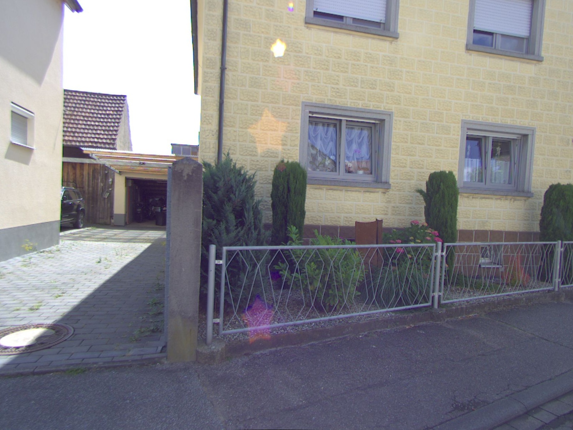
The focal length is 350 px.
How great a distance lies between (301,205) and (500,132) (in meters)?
5.36

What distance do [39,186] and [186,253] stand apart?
8.08 m

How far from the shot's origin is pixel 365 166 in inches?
296

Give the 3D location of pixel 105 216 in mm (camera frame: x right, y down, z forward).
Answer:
(-9855, 97, 18980)

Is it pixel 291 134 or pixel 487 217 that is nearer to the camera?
pixel 291 134

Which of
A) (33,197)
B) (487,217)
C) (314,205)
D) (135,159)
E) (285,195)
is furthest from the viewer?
(135,159)

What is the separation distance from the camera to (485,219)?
25.8 feet

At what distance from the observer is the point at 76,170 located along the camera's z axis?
60.7 ft

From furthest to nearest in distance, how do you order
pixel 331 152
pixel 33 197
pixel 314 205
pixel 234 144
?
1. pixel 33 197
2. pixel 331 152
3. pixel 314 205
4. pixel 234 144

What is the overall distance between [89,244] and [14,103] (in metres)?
3.91

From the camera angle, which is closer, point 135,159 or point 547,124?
point 547,124

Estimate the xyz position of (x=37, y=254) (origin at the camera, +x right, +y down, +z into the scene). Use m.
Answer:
(-5.59, 0.85, 7.75)

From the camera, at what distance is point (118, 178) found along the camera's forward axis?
1900cm

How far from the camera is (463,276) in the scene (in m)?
6.97

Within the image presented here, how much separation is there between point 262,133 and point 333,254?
3001 mm

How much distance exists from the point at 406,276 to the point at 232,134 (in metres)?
3.72

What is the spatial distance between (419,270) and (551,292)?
93.8 inches

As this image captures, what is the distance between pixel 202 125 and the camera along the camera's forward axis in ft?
20.3

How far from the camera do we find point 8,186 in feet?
24.2

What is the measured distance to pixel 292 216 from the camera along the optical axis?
560 cm

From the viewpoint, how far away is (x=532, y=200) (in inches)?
320

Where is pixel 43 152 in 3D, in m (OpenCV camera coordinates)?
(-6.33, -1.57, 9.04)
